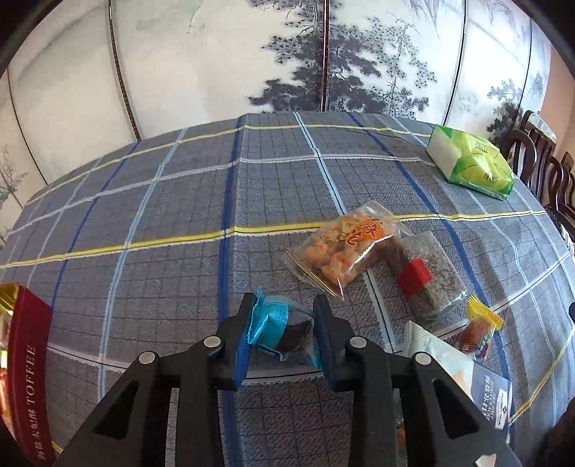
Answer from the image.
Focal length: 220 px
What's the length of the vector from the small blue-wrapped snack at column 278, row 329 to the painted folding screen at column 287, row 58 (cm)? 53.2 cm.
What's the length of the vector from the red label at column 424, row 278 to pixel column 455, row 363 (cm)? 5.9 cm.
What's the length of the vector from pixel column 216, row 111 to pixel column 121, row 193 (cm)? 35.1 cm.
What's the length of the vector from pixel column 148, row 410 to pixel column 421, row 84 (cm)? 79.5 cm.
